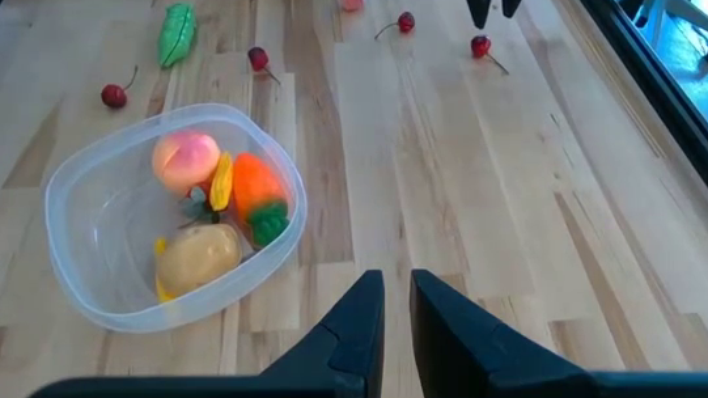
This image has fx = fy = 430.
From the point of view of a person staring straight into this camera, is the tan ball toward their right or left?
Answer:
right
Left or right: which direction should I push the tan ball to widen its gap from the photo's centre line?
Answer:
left
